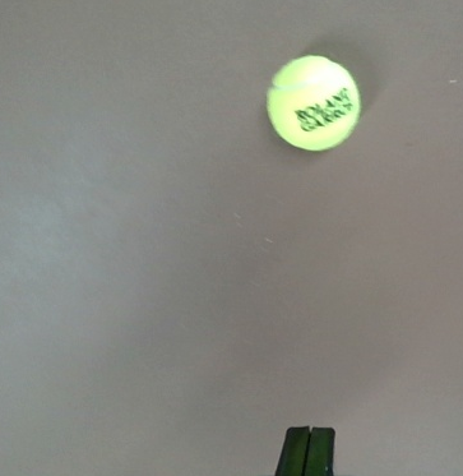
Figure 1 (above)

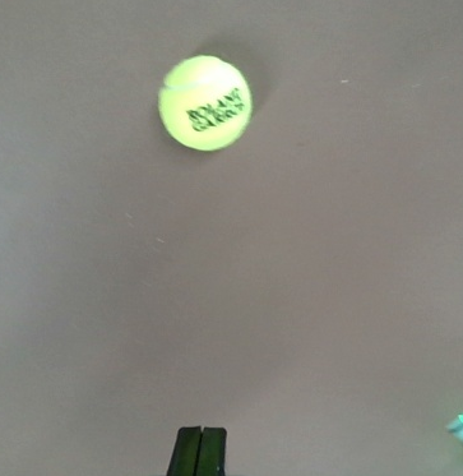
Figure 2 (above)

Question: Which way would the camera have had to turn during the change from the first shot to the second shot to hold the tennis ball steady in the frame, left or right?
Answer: left

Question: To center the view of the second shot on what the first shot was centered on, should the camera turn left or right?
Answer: left

